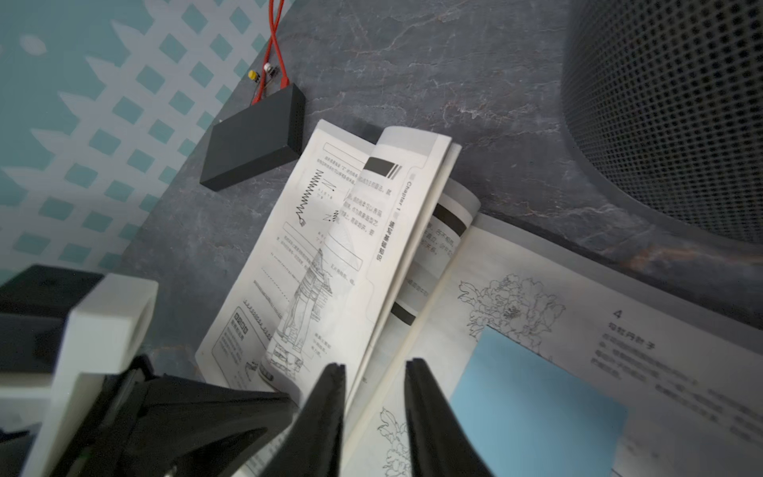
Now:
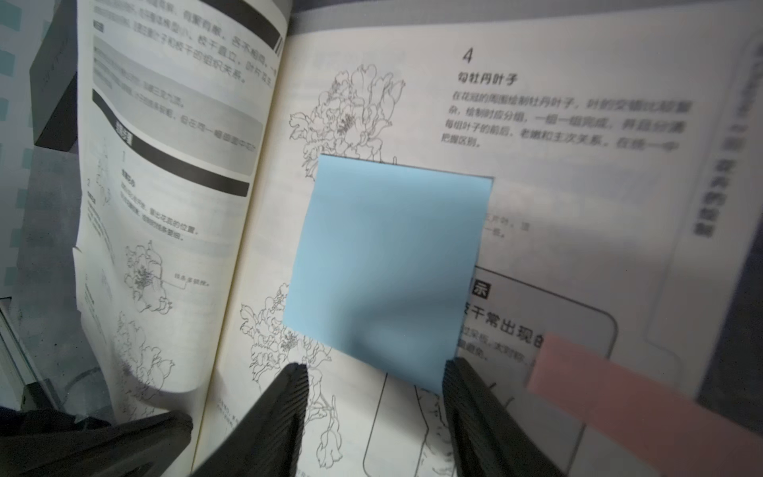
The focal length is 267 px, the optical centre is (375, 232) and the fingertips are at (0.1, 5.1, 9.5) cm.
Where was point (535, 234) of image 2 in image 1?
[662, 464]
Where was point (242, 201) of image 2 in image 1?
[406, 327]
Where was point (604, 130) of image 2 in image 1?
[720, 415]
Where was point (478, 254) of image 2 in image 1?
[614, 460]
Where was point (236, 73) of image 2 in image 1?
[433, 248]
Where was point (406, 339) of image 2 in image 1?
out of view
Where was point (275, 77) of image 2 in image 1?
[454, 251]
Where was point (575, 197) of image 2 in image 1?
[695, 451]
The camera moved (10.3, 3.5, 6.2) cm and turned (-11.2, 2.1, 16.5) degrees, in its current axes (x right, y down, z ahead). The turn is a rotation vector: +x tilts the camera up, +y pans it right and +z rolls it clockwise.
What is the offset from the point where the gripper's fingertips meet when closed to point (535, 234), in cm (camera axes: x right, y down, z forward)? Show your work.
In image 1: (662, 464)
Lens distortion: small
With the camera's turn undone = (662, 464) rotated by (11.2, -2.1, -16.5) degrees = (653, 306)
Parallax in x = 653 - 535 = 118 px
Pixels from centre = 653 - 375 = 278 px
Depth = (focal length * move right - pixels from centre * move ahead) / parallax = (267 * 10.3 - 278 * 6.2) / 118 = (2750.1 - 1723.6) / 118 = 1026.5 / 118 = 8.7 cm
Right of the camera = (x - centre x) * depth / focal length = (535 - 375) * 8.7 / 267 = 5.2 cm
Down from the camera = (y - centre y) * depth / focal length = (234 - 232) * 8.7 / 267 = 0.1 cm
From the fingertips = (right, down, depth) - fingertips = (5.2, 0.1, 8.7) - (0.1, 5.1, 9.5) = (5.1, -5.0, -0.8) cm
If I closed now, would that point be between the fingertips? no
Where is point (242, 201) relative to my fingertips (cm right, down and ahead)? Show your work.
In image 1: (406, 327)
Lens distortion: small
With the camera's turn undone = (406, 327) rotated by (11.2, -2.1, -16.5) degrees = (412, 261)
Parallax in x = 412 - 242 = 170 px
Pixels from centre = 412 - 375 = 37 px
Depth = (focal length * move right - pixels from centre * move ahead) / parallax = (267 * 10.3 - 37 * 6.2) / 170 = (2750.1 - 229.4) / 170 = 2520.7 / 170 = 14.8 cm
Right of the camera = (x - centre x) * depth / focal length = (242 - 375) * 14.8 / 267 = -7.4 cm
Down from the camera = (y - centre y) * depth / focal length = (201 - 232) * 14.8 / 267 = -1.7 cm
From the fingertips = (right, down, depth) - fingertips = (-7.4, -1.7, 14.8) - (0.1, 5.1, 9.5) = (-7.5, -6.8, 5.3) cm
If I closed now, would that point be between the fingertips? no
